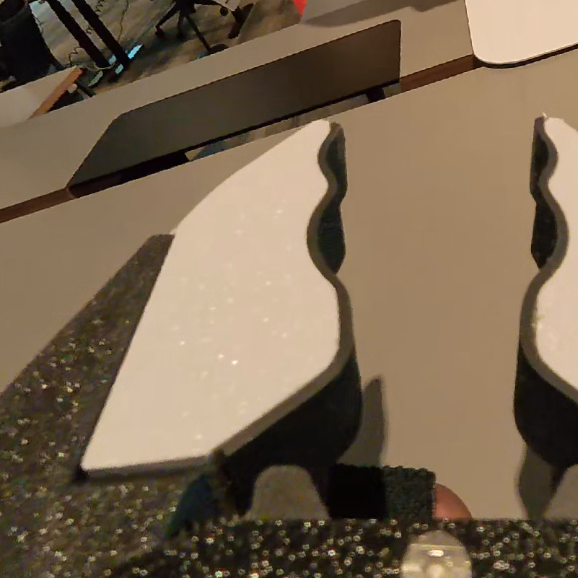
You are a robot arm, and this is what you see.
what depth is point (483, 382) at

Around 19.1 cm.

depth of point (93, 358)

Around 8.4 cm.

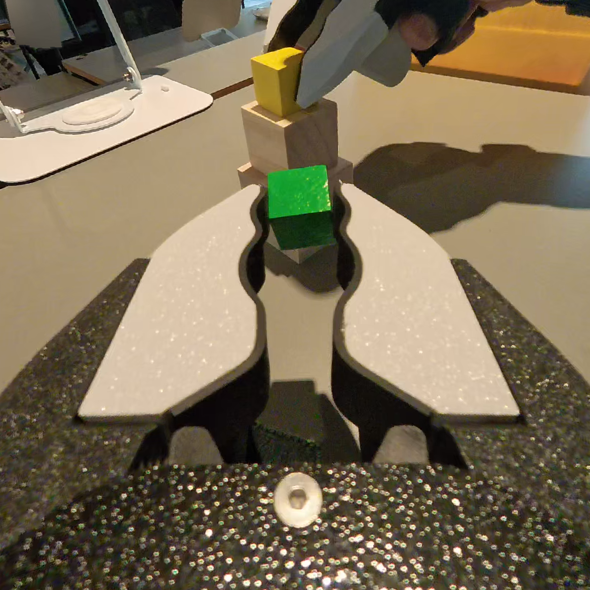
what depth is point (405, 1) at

Around 15.8 cm.

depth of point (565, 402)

Around 6.9 cm.

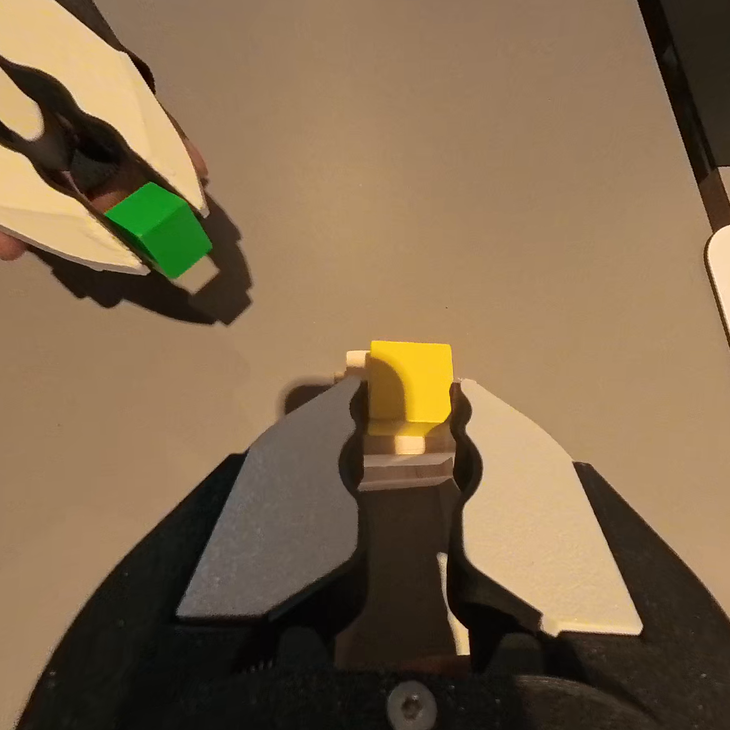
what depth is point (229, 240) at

Around 27.7 cm.

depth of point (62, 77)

Around 16.2 cm.

